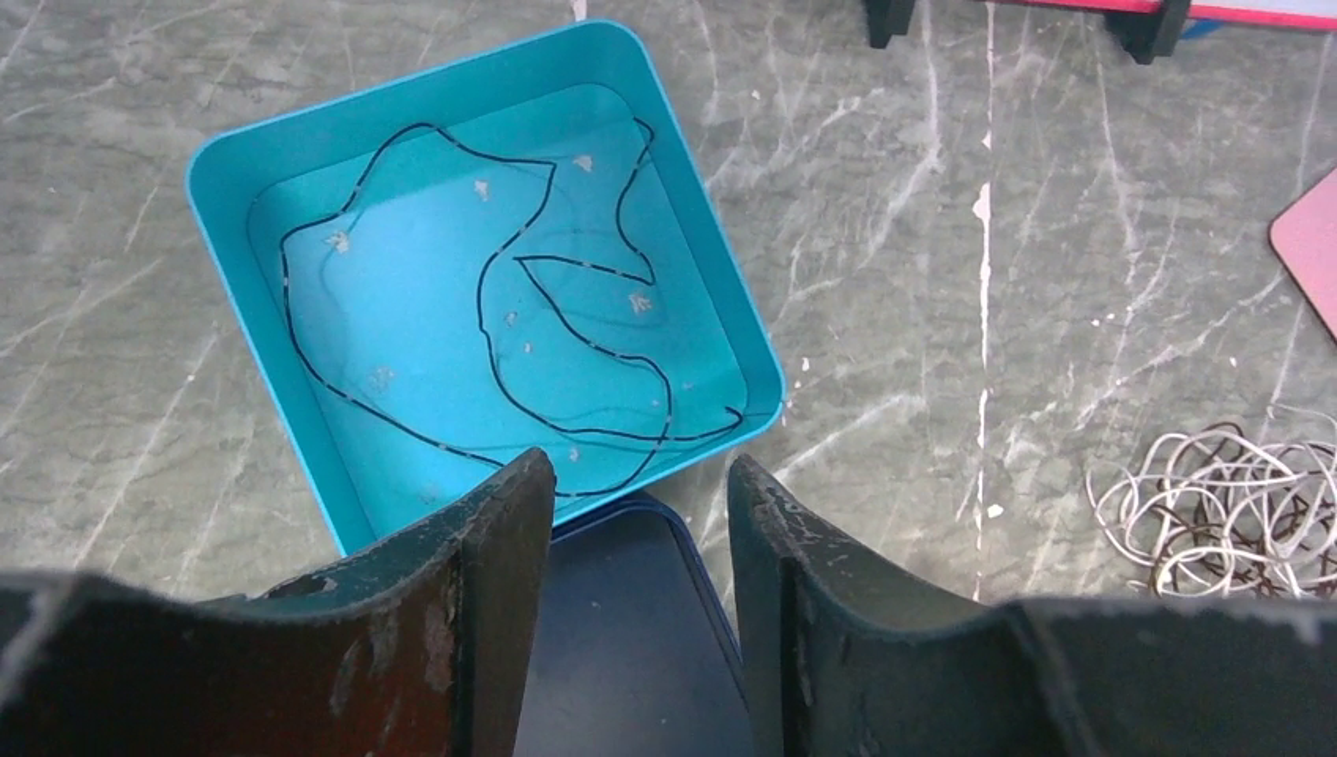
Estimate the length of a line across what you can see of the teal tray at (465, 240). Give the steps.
Physical span ≈ 19.5 cm
Edges: (399, 81), (580, 513)
Apparent span = √((580 - 399)² + (513 - 81)²) = 468 px
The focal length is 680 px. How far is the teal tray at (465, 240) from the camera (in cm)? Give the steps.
Depth = focal length × physical span / apparent span = 680 × 19.5 / 468 = 28.3 cm
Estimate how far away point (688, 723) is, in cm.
31.7
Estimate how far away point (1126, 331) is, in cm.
37.8
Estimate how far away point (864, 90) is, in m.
0.358
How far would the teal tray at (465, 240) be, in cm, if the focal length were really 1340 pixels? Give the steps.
Depth = focal length × physical span / apparent span = 1340 × 19.5 / 468 = 55.8 cm
